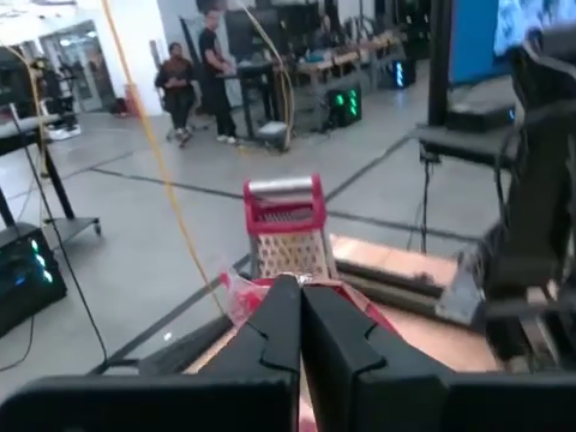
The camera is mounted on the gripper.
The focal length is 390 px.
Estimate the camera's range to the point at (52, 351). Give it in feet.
The depth is 6.4 feet.

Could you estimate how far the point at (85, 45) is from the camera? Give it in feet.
About 18.2 feet from the camera.

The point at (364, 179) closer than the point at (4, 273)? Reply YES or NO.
NO

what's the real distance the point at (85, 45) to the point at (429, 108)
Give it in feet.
About 19.8 feet.

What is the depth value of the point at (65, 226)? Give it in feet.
The point at (65, 226) sits about 10.2 feet away.

